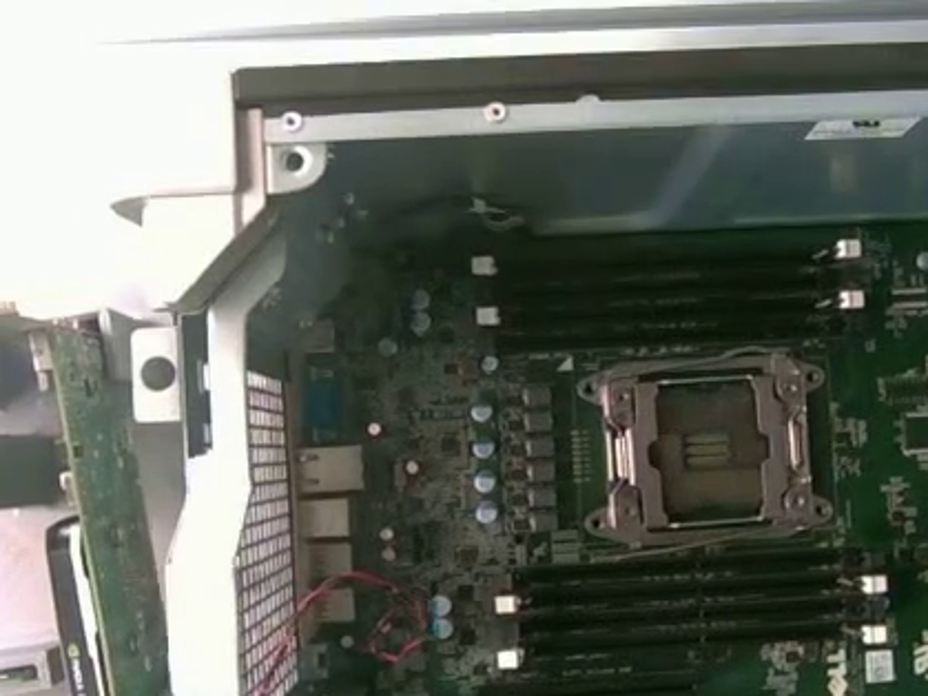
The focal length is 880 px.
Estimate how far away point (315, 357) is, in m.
0.350
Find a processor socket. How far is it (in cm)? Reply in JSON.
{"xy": [709, 444], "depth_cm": 35.9}
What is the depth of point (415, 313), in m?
0.355
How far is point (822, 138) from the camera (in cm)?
26.1
